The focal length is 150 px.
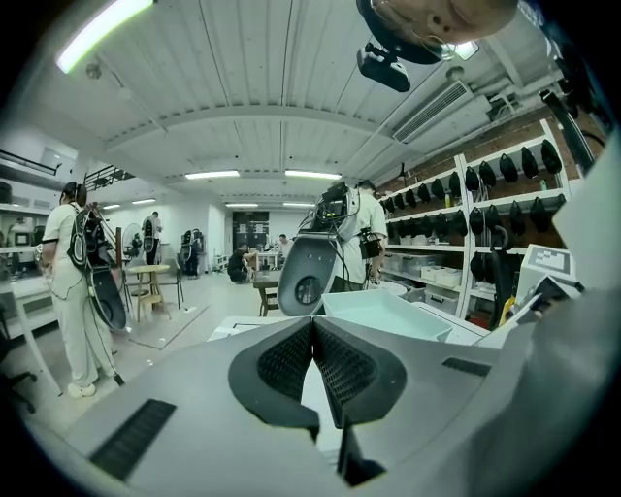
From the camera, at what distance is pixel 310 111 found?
5.679ft

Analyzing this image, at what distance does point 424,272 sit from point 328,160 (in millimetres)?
3185

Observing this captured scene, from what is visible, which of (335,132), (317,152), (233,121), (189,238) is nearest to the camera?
(233,121)

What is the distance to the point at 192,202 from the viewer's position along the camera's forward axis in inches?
164.44

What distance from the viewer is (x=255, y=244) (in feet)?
16.532

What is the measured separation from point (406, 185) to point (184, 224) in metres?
6.352

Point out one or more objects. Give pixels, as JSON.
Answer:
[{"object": "pan", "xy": [387, 313]}]

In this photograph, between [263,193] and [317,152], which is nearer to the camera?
[317,152]

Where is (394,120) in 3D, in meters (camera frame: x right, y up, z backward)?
(1.416, 2.123, -1.811)

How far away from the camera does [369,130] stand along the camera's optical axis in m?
1.929

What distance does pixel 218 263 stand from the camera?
5.047 metres

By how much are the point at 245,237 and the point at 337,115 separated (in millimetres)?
4545

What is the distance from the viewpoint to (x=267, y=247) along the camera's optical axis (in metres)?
5.138

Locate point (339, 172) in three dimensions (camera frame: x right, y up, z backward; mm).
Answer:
(836, 2161, -3948)

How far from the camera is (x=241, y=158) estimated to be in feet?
9.999

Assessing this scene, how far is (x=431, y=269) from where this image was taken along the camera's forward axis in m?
1.678

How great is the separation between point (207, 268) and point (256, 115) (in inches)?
197.68

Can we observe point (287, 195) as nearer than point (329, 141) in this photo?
No
